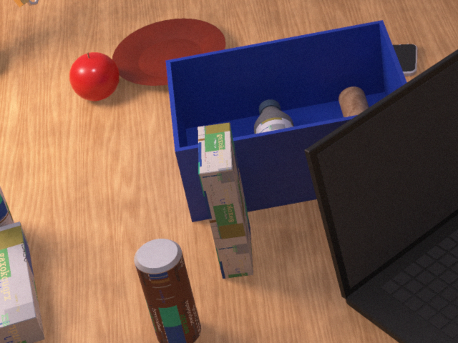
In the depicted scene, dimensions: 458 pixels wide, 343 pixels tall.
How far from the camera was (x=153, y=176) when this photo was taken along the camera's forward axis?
59.94 inches

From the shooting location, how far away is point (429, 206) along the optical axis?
52.00 inches

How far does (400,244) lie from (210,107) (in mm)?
385

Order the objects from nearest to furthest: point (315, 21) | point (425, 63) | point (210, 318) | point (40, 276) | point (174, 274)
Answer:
point (174, 274) < point (210, 318) < point (40, 276) < point (425, 63) < point (315, 21)

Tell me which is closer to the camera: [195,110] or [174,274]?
[174,274]

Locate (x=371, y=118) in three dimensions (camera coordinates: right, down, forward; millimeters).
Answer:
(156, -57, 1214)

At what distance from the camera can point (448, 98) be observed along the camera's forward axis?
1.280 m

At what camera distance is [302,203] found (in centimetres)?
143.6

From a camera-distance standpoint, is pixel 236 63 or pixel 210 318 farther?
pixel 236 63

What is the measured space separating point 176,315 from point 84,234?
263 millimetres

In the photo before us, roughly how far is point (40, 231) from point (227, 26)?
499 millimetres

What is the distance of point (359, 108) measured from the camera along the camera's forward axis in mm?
1501

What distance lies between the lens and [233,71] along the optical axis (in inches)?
60.34

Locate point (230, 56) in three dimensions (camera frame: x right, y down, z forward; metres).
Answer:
(0.002, -0.157, 1.516)

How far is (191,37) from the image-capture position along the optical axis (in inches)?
69.20

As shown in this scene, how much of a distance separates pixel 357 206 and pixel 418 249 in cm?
12.6

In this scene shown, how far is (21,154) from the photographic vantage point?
63.22 inches

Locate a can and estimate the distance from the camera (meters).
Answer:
(167, 291), 1.215 meters
